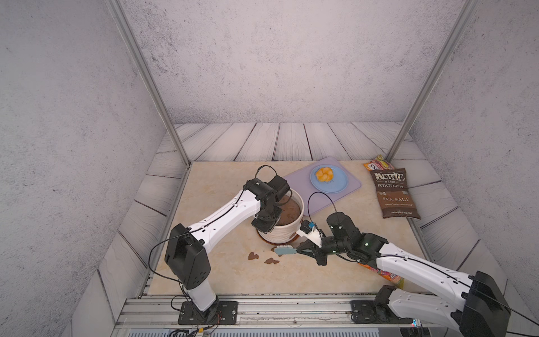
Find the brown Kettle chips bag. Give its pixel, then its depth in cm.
(390, 184), 107.3 cm
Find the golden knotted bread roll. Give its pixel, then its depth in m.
(324, 174), 1.123 m
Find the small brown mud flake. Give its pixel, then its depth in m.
(270, 260), 0.871 m
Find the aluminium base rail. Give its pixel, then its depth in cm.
(434, 311), 50.9 cm
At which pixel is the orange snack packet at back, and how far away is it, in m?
(379, 163), 1.180 m
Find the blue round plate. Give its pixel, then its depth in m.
(339, 183), 1.126 m
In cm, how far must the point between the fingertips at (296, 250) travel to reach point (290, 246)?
3.3
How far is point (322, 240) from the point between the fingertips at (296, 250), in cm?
11.3
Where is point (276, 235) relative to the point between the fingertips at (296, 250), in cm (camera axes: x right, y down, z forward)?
-7.0, -2.6, 10.3
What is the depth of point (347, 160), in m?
1.262
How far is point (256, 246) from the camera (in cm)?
91.1
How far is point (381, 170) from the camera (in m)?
1.158
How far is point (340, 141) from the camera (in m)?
1.166
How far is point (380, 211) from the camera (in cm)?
101.7
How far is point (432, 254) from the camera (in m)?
0.928
